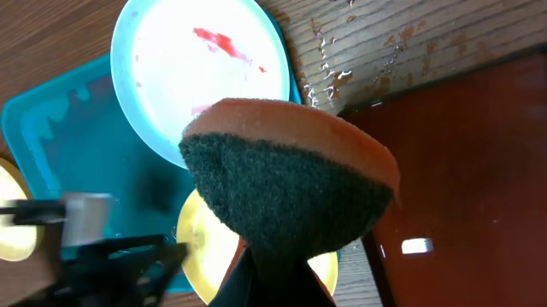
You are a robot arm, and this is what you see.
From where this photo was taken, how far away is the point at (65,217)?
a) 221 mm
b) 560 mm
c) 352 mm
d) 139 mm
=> a
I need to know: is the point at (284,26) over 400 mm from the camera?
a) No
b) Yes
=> a
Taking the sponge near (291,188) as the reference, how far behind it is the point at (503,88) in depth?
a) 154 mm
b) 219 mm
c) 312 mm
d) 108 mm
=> a
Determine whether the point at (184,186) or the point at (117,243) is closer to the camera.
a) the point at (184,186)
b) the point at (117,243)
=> b
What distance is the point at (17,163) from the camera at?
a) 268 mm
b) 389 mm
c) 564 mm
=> b
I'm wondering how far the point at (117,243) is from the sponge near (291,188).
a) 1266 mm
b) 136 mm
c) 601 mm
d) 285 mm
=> d
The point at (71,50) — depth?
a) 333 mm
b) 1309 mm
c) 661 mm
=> a
